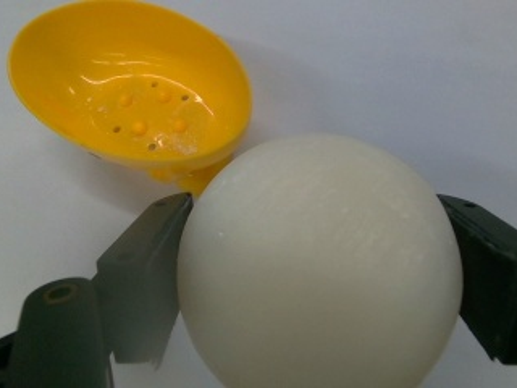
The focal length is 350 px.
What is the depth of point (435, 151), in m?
0.18
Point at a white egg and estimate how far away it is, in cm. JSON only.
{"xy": [320, 267], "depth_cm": 7.0}
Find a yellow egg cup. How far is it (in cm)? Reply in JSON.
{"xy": [128, 76], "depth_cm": 18.8}
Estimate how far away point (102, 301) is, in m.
0.07
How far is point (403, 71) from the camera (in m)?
0.20
